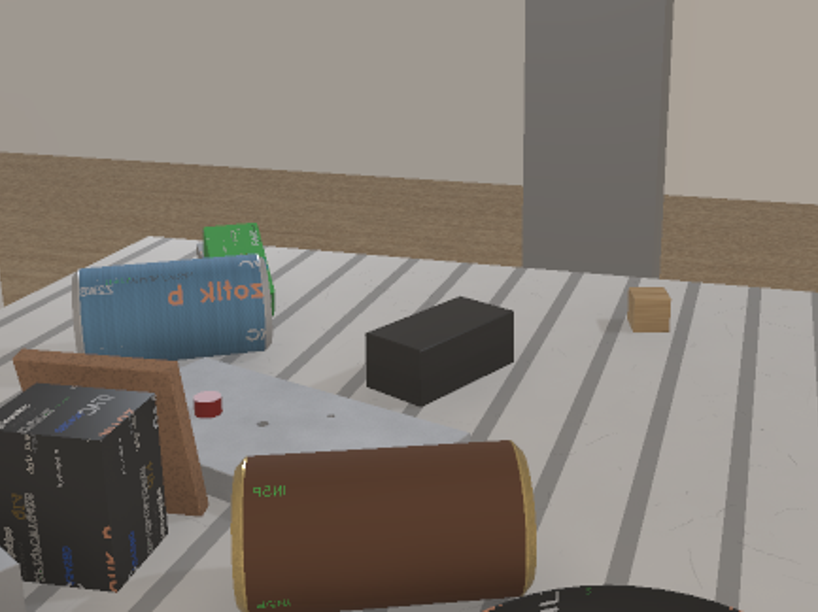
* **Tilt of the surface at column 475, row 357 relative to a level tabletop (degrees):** 90
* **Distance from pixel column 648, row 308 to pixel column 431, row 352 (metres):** 0.190
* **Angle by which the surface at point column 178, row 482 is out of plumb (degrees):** 13
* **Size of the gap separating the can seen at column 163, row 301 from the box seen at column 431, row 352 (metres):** 0.077
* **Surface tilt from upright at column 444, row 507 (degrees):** 42
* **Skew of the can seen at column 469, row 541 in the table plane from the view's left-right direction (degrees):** 4
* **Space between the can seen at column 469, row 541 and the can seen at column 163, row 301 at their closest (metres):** 0.228
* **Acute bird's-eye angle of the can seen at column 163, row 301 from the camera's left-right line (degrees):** 14
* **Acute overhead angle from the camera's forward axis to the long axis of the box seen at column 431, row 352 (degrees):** 44
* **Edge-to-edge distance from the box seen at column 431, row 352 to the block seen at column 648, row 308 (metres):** 0.103
